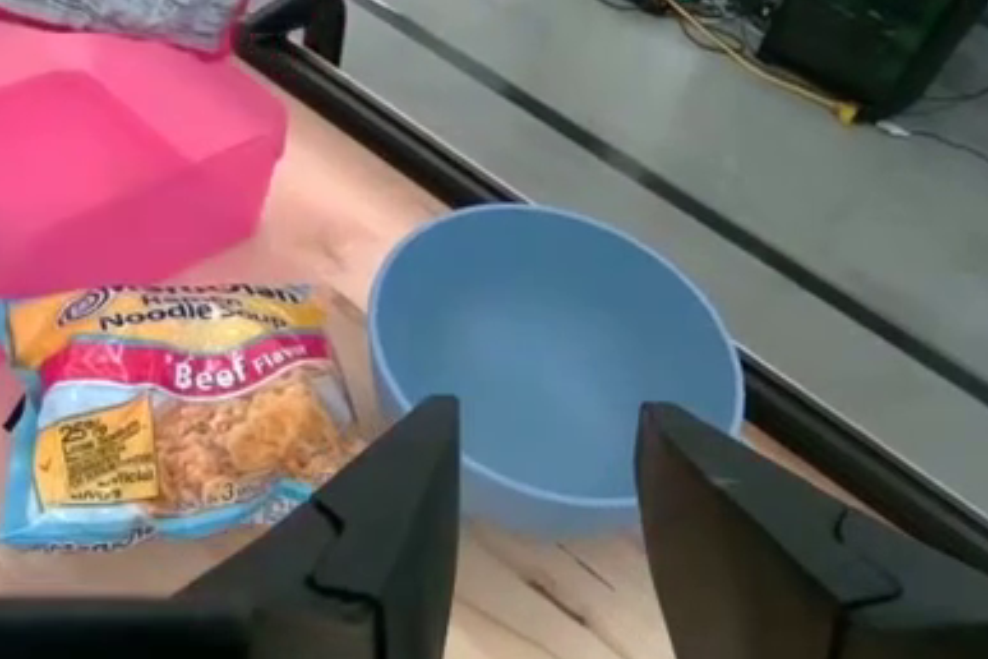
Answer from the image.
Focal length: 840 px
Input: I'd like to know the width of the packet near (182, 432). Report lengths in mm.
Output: About 110 mm
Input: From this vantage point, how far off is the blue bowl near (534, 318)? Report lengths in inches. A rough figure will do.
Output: About 15 in
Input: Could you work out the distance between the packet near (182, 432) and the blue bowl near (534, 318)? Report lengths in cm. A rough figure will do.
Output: About 17 cm
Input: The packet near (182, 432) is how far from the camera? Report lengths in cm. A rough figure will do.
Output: About 28 cm
